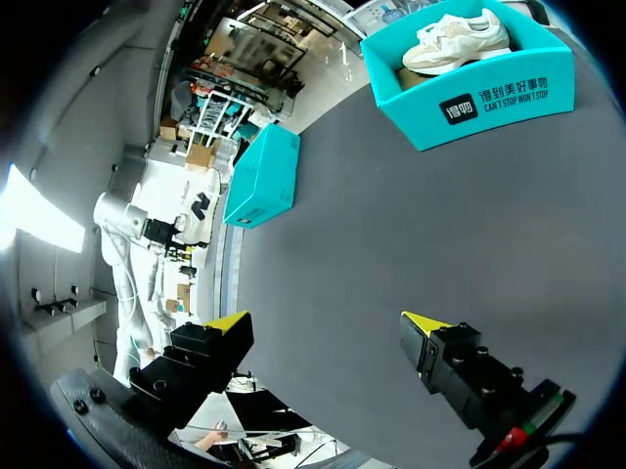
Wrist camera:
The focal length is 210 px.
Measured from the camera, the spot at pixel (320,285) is 49 centimetres away.
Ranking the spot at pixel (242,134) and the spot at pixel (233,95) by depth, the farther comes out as the spot at pixel (242,134).
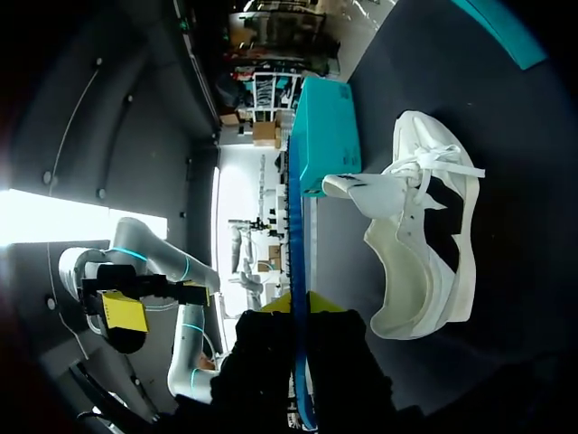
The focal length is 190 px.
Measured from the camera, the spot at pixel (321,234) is 81 centimetres away.
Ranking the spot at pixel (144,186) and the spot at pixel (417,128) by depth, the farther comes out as the spot at pixel (144,186).
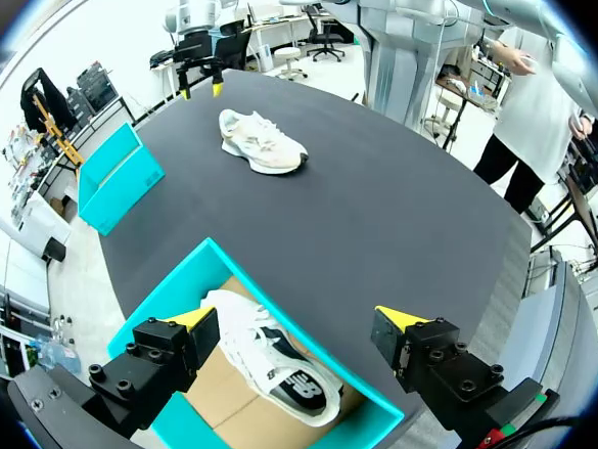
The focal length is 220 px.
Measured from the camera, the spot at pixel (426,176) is 50 centimetres away.
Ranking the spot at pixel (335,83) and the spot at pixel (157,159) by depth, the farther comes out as the spot at pixel (335,83).
